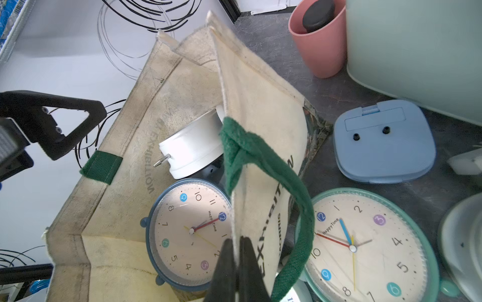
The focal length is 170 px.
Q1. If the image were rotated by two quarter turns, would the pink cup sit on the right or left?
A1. left

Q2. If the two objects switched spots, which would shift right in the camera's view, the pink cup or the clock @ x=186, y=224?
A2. the clock

